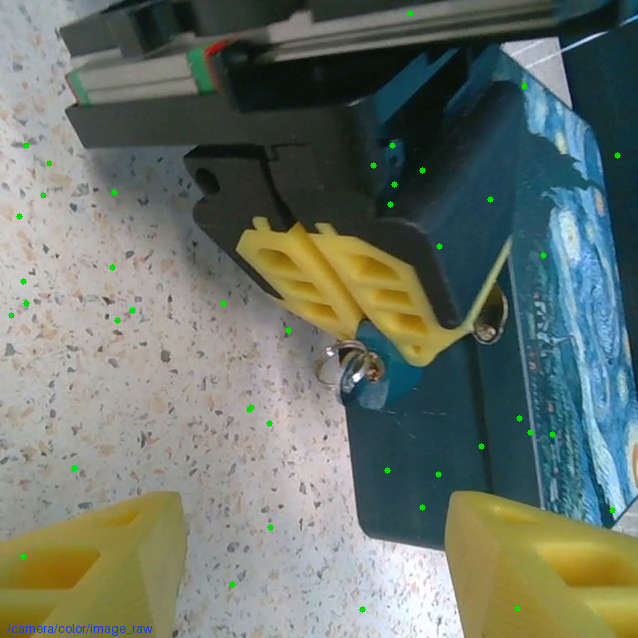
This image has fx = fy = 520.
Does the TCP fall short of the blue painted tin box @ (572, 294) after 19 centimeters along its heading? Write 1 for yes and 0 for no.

0

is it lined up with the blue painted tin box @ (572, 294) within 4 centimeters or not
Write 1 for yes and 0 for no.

0

